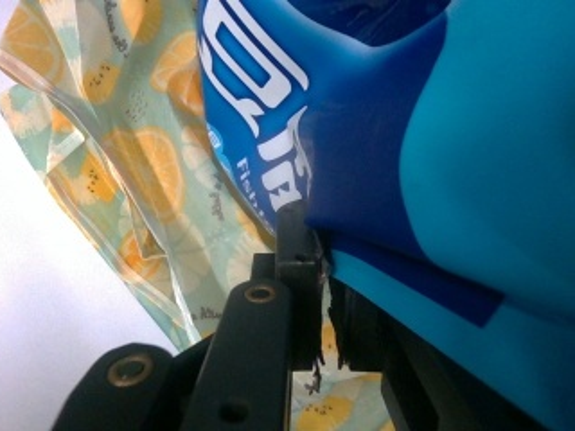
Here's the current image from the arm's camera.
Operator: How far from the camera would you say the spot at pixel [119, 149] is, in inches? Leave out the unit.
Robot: 7.4
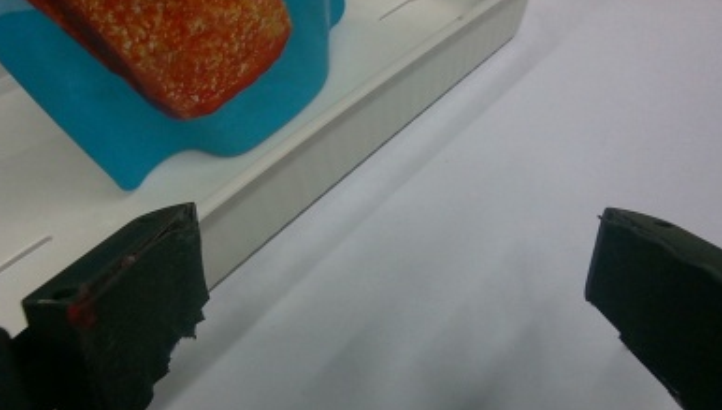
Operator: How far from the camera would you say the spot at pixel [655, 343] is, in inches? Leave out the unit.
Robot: 2.9
